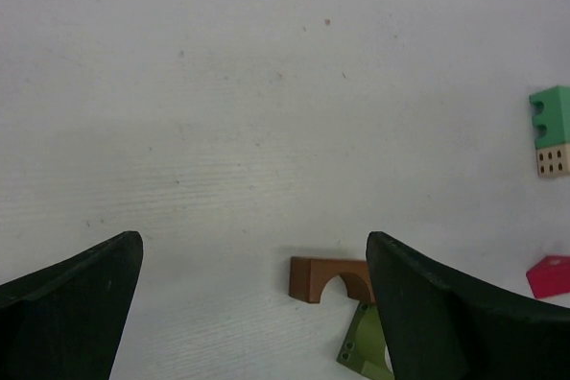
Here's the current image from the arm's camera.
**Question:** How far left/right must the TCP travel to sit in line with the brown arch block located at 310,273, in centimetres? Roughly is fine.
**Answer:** 3 cm right

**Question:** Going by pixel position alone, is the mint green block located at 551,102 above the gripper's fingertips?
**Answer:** yes

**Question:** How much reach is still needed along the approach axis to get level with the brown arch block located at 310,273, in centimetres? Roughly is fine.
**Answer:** roughly 5 cm

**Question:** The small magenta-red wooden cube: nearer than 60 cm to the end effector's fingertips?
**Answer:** yes

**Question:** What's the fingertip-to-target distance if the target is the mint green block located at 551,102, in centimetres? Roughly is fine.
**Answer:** roughly 40 cm

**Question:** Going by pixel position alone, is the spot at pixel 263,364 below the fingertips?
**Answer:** yes

